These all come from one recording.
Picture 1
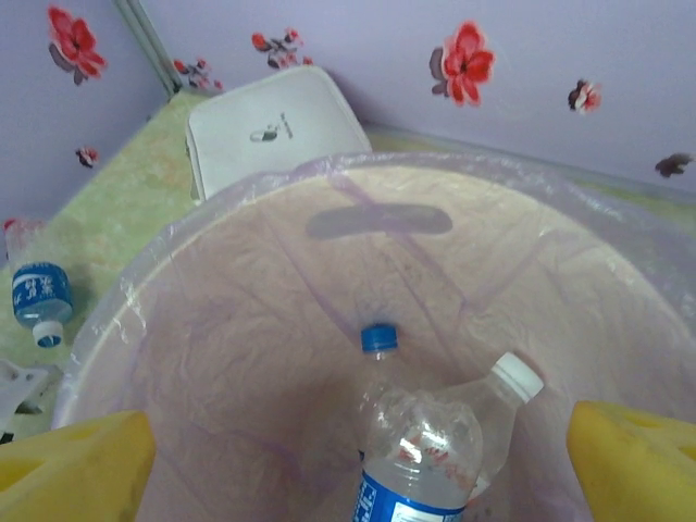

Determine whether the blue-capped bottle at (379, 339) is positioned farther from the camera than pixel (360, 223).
Yes.
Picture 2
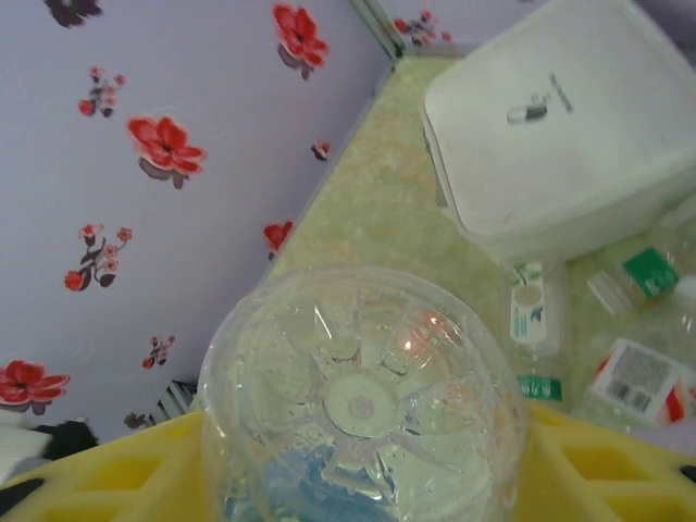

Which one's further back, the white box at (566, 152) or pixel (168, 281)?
pixel (168, 281)
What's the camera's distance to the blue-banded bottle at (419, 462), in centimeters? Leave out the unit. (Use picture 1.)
23.0
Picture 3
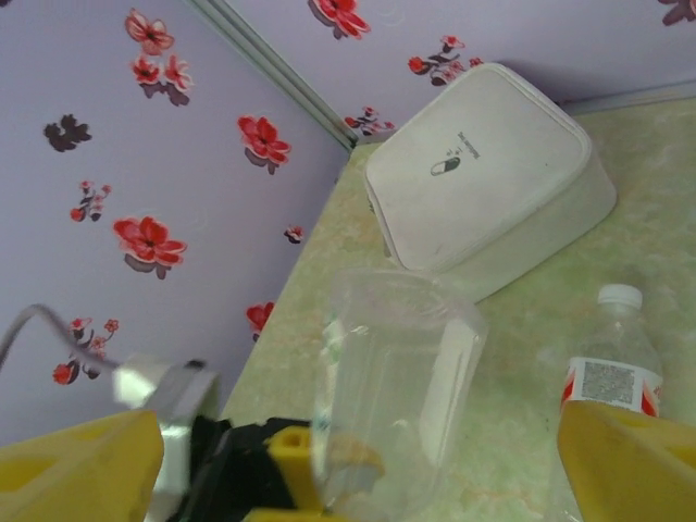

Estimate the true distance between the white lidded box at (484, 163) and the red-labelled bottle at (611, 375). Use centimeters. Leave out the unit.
24.5
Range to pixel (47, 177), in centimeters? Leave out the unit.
59.0
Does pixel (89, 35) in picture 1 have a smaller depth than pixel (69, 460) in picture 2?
No.
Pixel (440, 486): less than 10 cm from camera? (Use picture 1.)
No.
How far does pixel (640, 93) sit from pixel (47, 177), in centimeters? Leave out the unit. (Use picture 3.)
77.2
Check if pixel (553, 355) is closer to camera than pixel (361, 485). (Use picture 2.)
No.
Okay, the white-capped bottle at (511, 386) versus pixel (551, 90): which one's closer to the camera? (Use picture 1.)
white-capped bottle at (511, 386)
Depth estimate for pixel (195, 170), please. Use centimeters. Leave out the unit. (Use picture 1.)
56.8
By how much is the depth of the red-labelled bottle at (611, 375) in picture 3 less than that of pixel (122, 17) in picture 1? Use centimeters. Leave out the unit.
44.4
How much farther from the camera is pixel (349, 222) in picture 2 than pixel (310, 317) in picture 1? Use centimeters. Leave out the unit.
31.7
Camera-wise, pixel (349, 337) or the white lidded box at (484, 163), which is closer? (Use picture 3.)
pixel (349, 337)
